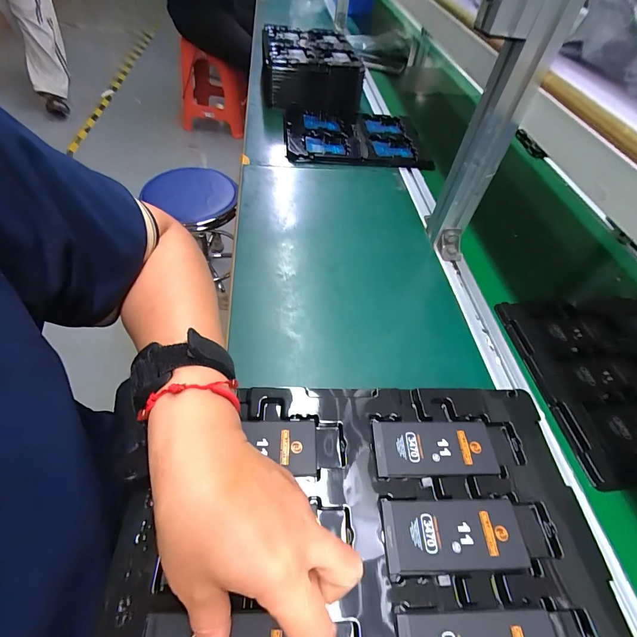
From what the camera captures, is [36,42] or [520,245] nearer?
[520,245]

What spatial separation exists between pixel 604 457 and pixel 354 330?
0.28 metres

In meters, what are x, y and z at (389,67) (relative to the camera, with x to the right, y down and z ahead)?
(0.203, -0.719, 0.977)

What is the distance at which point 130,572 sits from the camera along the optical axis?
214 mm

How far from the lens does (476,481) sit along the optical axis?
26.6 centimetres

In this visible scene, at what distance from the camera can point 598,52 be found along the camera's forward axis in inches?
13.77

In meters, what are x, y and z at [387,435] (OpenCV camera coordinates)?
(0.058, 0.097, 0.284)

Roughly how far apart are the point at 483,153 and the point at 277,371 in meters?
0.36

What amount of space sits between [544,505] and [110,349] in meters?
0.39

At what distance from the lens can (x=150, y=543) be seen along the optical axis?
225 millimetres

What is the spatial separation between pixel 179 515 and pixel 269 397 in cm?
13.4

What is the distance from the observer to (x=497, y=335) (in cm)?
43.1

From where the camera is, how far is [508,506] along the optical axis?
0.841 feet

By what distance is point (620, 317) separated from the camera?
1.492ft

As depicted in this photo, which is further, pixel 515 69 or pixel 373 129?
pixel 373 129

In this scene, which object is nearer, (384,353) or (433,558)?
(433,558)

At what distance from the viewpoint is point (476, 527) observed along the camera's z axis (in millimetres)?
247

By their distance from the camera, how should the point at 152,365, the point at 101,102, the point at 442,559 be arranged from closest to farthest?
1. the point at 152,365
2. the point at 442,559
3. the point at 101,102

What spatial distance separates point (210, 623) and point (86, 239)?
0.740 ft

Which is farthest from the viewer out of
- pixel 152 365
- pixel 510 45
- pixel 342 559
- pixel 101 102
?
pixel 101 102

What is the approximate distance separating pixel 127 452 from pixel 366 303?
0.31 metres

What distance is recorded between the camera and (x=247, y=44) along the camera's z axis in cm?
153.2

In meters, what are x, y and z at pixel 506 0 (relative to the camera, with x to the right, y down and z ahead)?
(0.168, -0.283, 0.304)
